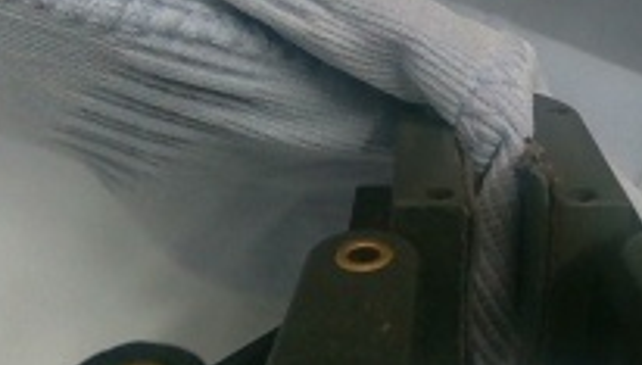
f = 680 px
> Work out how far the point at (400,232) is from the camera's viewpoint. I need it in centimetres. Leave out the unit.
8.1
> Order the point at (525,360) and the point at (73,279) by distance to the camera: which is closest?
point at (525,360)
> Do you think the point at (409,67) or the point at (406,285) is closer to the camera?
point at (406,285)
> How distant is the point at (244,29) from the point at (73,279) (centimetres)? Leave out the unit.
11.2
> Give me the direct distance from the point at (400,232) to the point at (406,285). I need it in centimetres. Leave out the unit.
1.4
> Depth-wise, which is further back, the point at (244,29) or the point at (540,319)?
point at (244,29)
